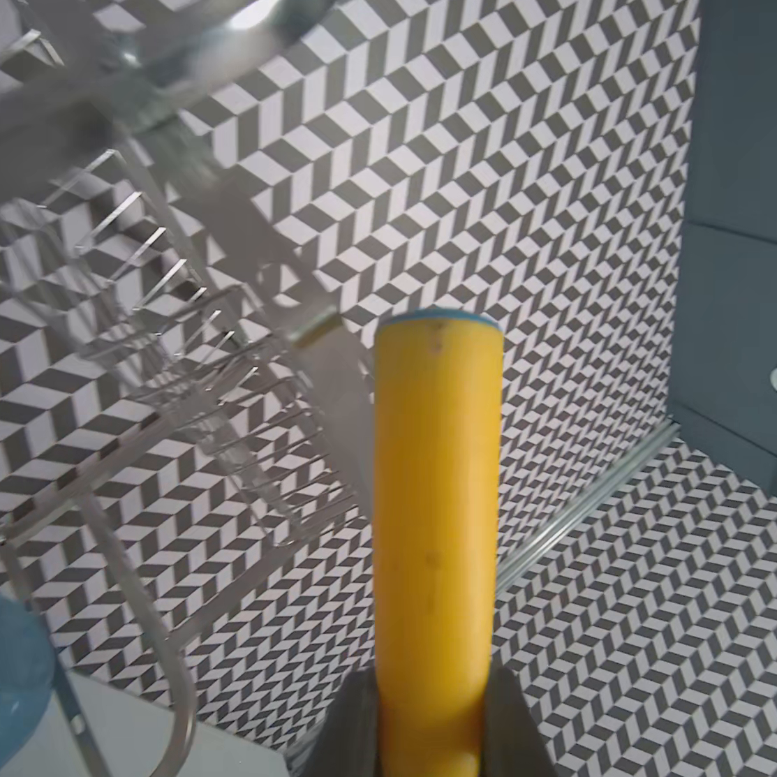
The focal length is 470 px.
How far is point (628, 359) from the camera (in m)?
0.79
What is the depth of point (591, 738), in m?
0.71
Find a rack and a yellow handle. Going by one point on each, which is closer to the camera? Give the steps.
Rack: at (206, 344), depth ≈ 42.6 cm
Yellow handle: at (439, 350), depth ≈ 7.4 cm
Comparison: 7.4 < 42.6
Closer: yellow handle
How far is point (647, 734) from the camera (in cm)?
69.4
